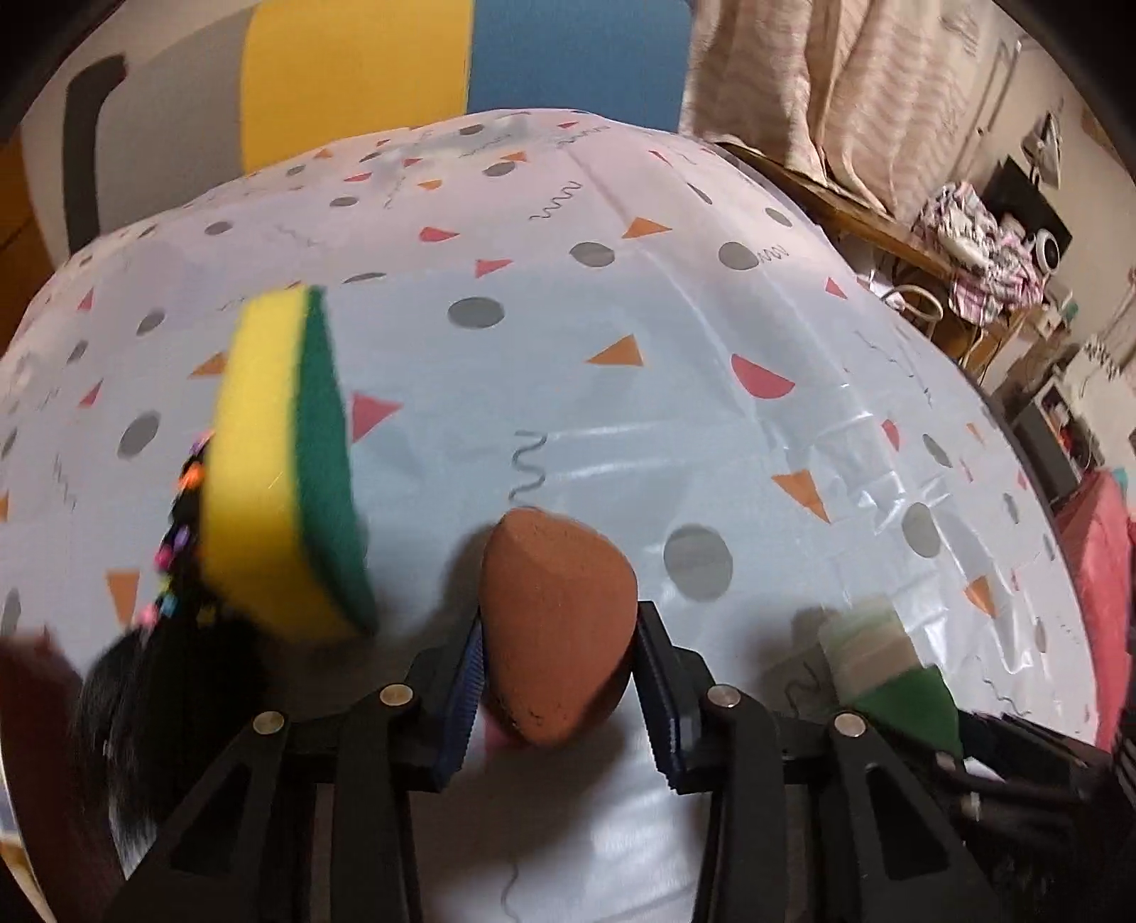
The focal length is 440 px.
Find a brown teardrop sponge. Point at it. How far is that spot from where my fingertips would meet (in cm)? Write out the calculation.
Where the fingertips would meet: pixel (557, 608), depth ≈ 13.1 cm
Brown teardrop sponge: pixel (554, 632), depth ≈ 10.1 cm
Forward = object depth - fingertip depth = 10.1 - 13.1 = -3.0 cm
Right of the fingertips ≈ -0.1 cm
Down from the fingertips ≈ -0.2 cm
Total distance = sqrt(forward^2 + right^2 + down^2) = sqrt((-3.0)^2 + (-0.1)^2 + (-0.2)^2) = 3.0 cm
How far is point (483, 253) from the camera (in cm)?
25.4
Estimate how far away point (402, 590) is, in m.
0.14
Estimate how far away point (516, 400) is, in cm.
18.5
